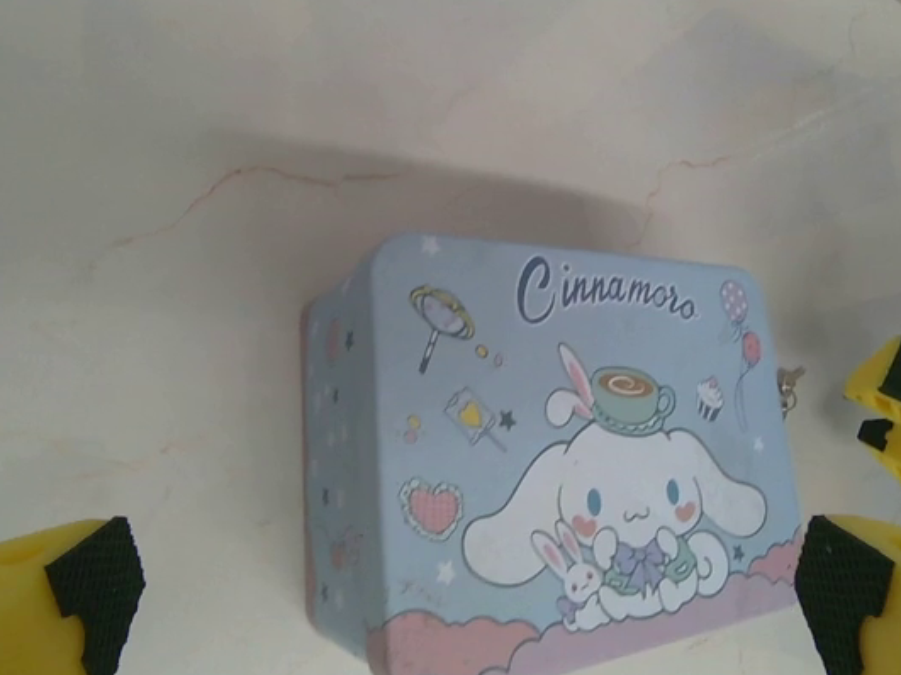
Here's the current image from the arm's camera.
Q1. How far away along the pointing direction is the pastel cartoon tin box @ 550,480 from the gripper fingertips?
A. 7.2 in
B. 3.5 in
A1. B

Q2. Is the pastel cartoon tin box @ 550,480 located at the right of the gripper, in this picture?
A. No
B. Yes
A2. B

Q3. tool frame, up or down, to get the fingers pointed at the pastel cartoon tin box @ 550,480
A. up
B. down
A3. B

